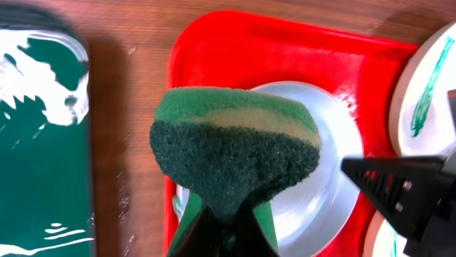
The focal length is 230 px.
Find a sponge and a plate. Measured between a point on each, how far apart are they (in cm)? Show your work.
Sponge: at (236, 141), depth ≈ 7.3 cm
Plate: at (312, 207), depth ≈ 25.6 cm
Offset across the image ≈ 12.2 cm
Depth offset = 25.6 - 7.3 = 18.3 cm
Total distance = sqrt(offset across the image^2 + depth offset^2) = sqrt(12.2^2 + 18.3^2) = 22.0 cm
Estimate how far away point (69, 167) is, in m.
0.176
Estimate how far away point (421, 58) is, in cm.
23.2
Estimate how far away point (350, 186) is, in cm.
25.8
